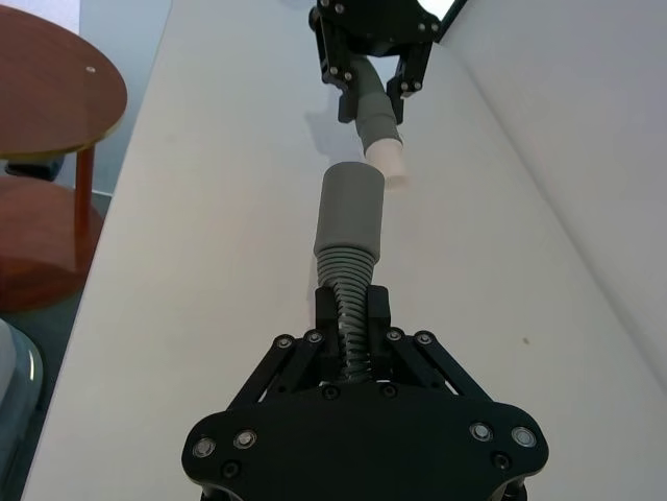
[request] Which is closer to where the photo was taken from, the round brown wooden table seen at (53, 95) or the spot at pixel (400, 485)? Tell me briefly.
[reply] The spot at pixel (400, 485), by the look of it.
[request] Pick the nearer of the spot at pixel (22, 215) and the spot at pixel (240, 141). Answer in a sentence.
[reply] The spot at pixel (240, 141) is closer.
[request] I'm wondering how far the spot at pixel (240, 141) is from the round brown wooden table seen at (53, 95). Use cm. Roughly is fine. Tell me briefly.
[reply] About 58 centimeters, straight-line.
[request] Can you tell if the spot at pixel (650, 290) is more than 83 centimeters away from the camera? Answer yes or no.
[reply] No
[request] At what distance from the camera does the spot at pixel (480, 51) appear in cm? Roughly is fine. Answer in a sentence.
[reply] I'd say 77 centimeters.
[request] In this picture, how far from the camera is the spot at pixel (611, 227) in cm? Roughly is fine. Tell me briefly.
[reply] About 48 centimeters from the camera.
